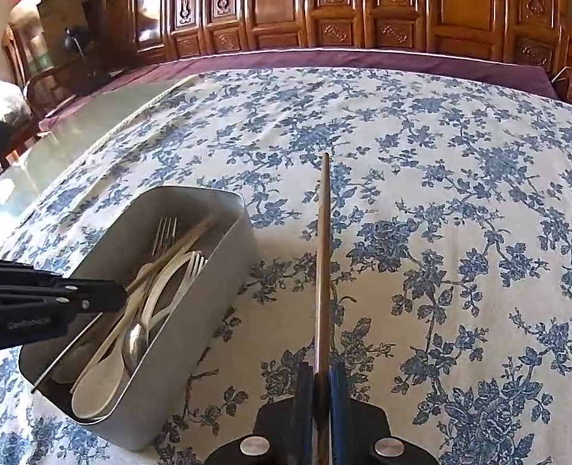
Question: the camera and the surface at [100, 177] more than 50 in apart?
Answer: No.

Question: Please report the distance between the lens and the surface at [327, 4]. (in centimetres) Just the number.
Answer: 116.2

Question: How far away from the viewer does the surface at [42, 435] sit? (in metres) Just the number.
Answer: 0.214

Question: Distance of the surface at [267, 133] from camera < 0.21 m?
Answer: No.

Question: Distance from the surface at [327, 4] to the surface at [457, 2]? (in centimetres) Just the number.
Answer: 46.3

